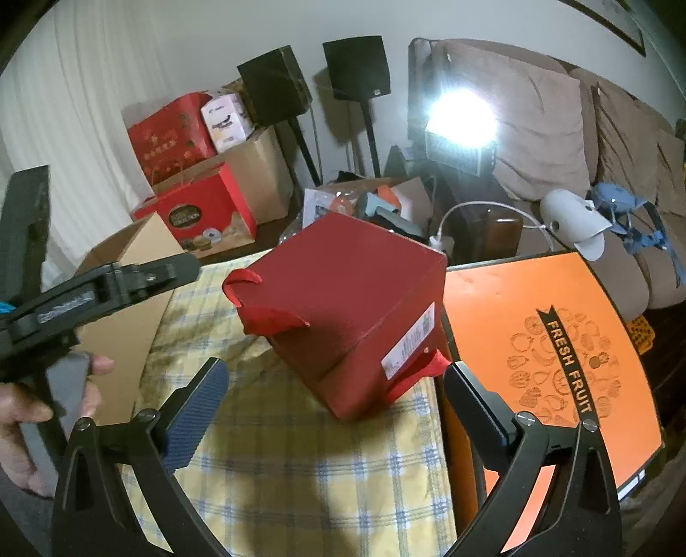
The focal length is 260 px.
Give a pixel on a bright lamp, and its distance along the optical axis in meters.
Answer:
[461,115], 0.408 meters

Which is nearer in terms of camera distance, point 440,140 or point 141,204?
point 440,140

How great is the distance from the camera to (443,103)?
428 mm

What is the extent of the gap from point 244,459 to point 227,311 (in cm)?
18.4

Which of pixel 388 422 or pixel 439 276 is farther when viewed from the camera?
pixel 388 422

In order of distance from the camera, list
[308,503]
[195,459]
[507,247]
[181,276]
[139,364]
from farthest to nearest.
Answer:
[507,247]
[139,364]
[195,459]
[308,503]
[181,276]

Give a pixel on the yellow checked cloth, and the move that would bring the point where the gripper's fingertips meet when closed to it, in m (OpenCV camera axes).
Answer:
(299, 462), offset (-0.031, 0.111, 0.051)

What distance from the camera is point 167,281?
12.3 centimetres

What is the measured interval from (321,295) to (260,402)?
0.449 feet

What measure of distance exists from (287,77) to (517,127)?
66.6cm

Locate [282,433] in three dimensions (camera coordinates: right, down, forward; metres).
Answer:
(-0.047, 0.131, 0.201)

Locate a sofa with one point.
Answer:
(557, 128)

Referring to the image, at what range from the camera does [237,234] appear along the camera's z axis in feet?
2.310

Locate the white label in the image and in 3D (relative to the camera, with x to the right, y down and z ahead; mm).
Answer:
(409, 342), at (52, 43, 182)

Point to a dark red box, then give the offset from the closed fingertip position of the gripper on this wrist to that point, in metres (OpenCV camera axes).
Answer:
(343, 291), offset (0.003, -0.031, 0.033)

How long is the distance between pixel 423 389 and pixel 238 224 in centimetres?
64.5

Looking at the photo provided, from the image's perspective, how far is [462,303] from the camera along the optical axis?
237mm

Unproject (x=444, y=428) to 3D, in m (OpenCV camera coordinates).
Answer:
(0.087, 0.116, 0.176)

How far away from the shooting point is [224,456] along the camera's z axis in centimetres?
18.9

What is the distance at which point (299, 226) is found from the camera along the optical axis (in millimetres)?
622

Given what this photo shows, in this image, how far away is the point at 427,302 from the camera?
0.570 feet

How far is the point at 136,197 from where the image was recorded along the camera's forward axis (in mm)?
623
